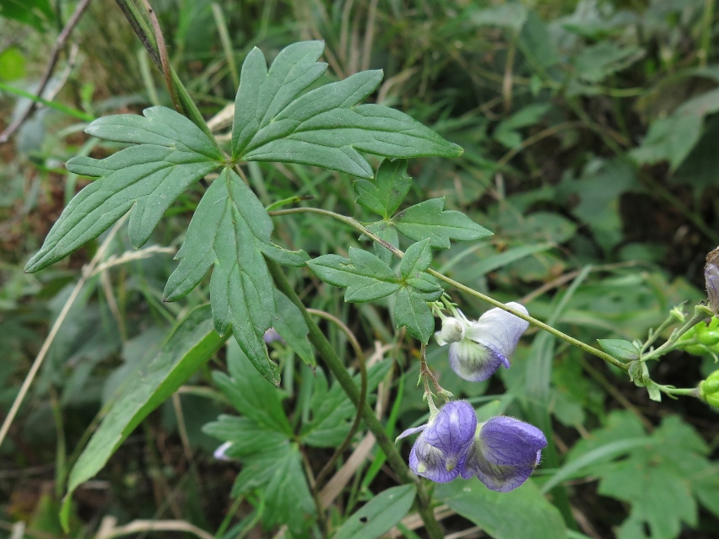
- the green stem near (x=456, y=283) camera depth: 0.201 m
- depth to the flower cluster near (x=475, y=448): 0.209 m
- 3D distance between the flower cluster near (x=475, y=448) and the large green leaf near (x=321, y=117): 0.098 m
- camera range to point (x=523, y=444): 0.202 m
- the large green leaf near (x=321, y=117) camera depth: 0.210 m
- the green stem near (x=456, y=283) / the drooping flower near (x=482, y=342) distance: 0.020 m
- camera depth of the drooping flower near (x=482, y=342): 0.210 m
- measured depth of point (x=242, y=198): 0.204 m
